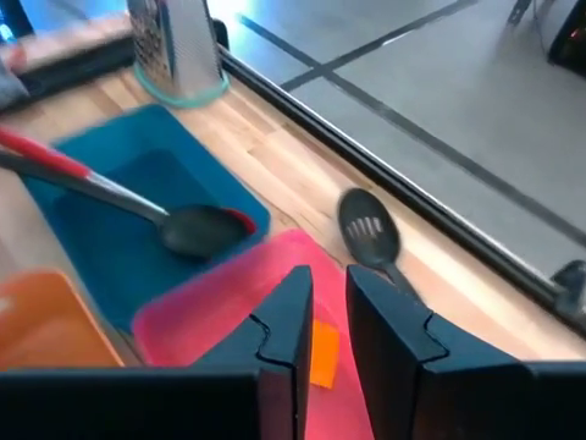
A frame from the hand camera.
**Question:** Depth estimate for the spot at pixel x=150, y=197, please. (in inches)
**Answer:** 20.1 inches

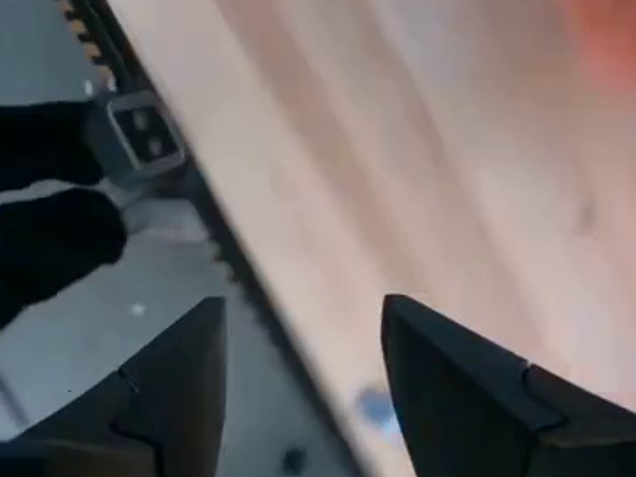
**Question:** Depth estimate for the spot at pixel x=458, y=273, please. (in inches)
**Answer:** 12.6 inches

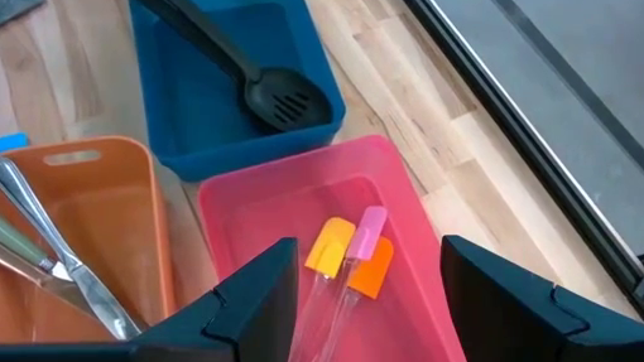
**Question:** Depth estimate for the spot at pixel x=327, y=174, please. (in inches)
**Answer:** 17.1 inches

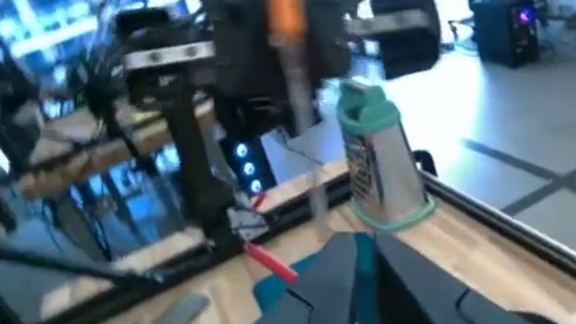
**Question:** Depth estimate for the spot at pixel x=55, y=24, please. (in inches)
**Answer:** 152.6 inches

